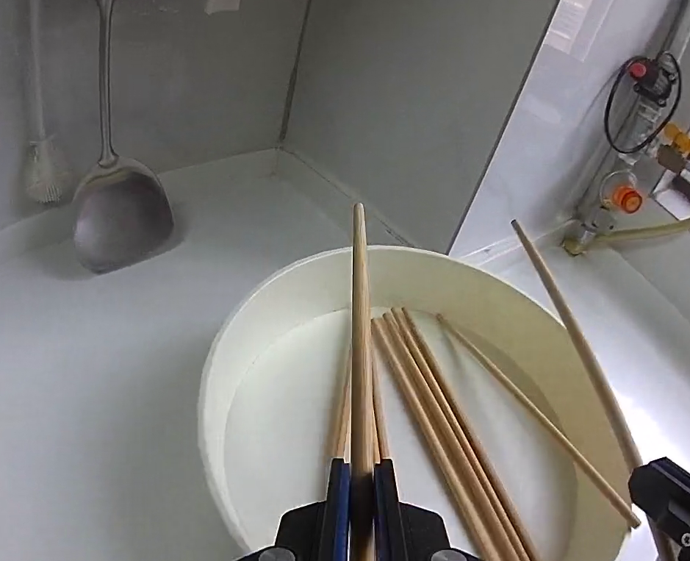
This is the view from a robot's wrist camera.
Looking at this photo, what's the depth of the surface at (x=39, y=365)? Round it.
=> 30cm
what is distance of the surface at (x=465, y=460) to the camera
Round it.
=> 28cm
What is the distance between the camera and the surface at (x=54, y=473)? Round it.
=> 24cm
How far back from the lens is the surface at (x=558, y=455)? Round it.
=> 31cm
If I'm looking through this camera, how far away is the surface at (x=449, y=193)? Round it.
=> 39cm
distance from camera to the surface at (x=242, y=15)? Round it.
=> 40cm
